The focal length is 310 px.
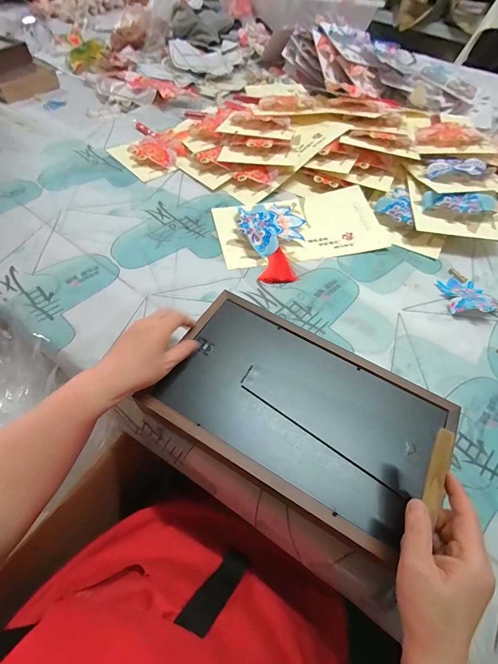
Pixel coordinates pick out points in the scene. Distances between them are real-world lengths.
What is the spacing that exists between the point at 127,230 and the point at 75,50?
90.8 centimetres

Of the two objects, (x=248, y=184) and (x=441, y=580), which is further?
(x=248, y=184)

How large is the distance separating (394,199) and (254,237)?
0.332 metres

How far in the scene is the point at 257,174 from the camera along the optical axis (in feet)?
2.251

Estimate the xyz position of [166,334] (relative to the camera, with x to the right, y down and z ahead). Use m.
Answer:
(-0.095, 0.003, 0.359)

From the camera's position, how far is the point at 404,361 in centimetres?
46.9

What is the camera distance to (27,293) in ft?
1.637

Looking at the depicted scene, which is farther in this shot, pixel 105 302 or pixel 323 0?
pixel 323 0

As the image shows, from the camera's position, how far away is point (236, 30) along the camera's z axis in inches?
46.61

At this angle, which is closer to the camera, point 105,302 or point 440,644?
point 440,644

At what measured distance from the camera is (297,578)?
48.1 cm

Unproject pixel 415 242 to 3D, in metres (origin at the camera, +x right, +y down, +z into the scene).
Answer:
(0.337, -0.181, 0.627)

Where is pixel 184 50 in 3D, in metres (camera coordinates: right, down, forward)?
(-0.218, -0.950, 1.047)

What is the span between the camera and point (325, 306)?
20.50 inches

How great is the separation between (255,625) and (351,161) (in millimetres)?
812

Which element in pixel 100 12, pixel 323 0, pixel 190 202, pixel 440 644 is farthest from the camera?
pixel 100 12

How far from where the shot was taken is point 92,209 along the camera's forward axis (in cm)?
62.8

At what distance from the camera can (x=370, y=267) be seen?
581 mm

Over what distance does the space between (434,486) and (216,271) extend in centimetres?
42.6

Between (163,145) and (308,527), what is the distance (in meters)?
0.830

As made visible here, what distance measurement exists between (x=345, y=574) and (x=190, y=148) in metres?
0.846

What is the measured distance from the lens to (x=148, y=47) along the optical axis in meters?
1.086

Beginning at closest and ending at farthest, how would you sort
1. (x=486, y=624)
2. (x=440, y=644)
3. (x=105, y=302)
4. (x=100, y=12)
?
(x=440, y=644), (x=486, y=624), (x=105, y=302), (x=100, y=12)
